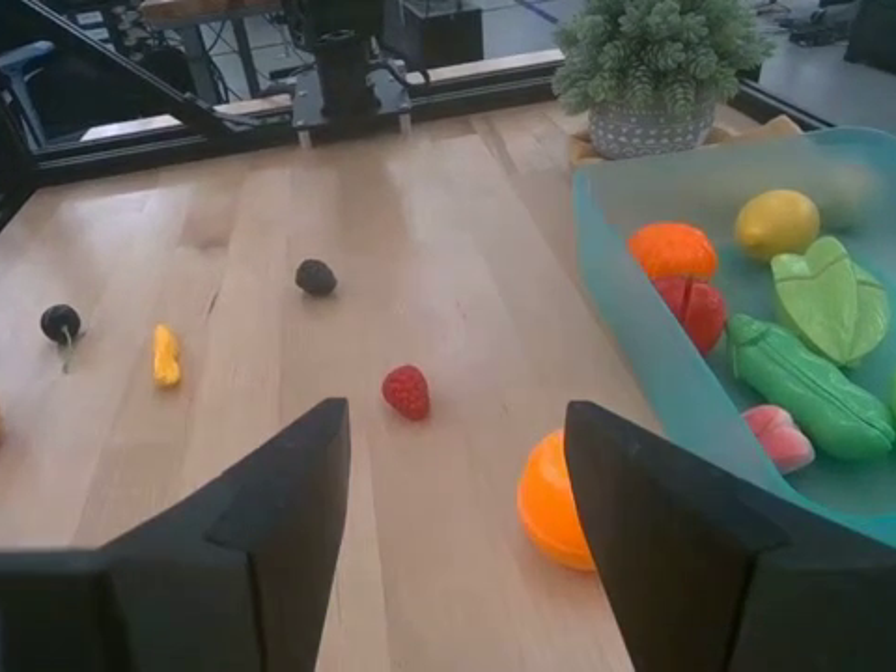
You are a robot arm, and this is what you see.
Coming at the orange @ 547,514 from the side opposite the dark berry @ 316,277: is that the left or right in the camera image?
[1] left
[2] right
2
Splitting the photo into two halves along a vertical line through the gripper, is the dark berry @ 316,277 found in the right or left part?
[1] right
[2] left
2
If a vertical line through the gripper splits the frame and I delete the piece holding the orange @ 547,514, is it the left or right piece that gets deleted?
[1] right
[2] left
1
